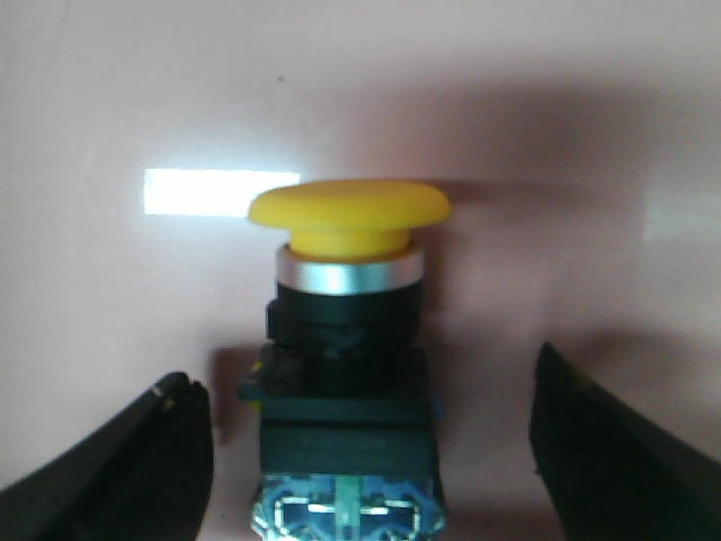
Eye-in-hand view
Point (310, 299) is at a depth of 103 mm.
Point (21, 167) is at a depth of 136 mm.
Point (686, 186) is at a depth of 129 mm.
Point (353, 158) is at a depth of 132 mm.
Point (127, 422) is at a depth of 92 mm.
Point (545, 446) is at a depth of 110 mm.
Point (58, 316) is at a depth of 140 mm.
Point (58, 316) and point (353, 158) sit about 84 mm from each other.
